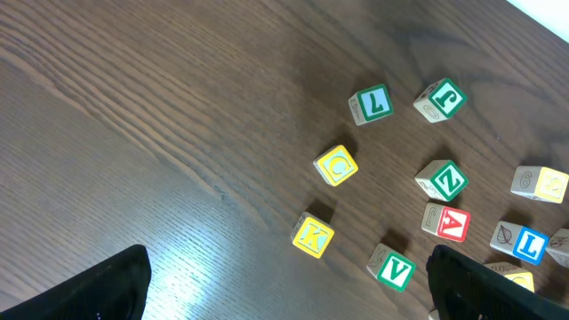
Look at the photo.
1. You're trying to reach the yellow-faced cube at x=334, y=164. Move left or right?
right
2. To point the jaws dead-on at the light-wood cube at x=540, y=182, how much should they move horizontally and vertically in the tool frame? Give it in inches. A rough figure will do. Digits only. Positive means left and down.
-10, 3
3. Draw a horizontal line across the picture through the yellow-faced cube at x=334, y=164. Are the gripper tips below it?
yes
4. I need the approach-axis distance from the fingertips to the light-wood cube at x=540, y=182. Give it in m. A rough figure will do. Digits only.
0.17
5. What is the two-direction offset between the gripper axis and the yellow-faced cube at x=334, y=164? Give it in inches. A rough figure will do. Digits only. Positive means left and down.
-2, 2
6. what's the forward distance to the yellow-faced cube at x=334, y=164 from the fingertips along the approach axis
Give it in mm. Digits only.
171
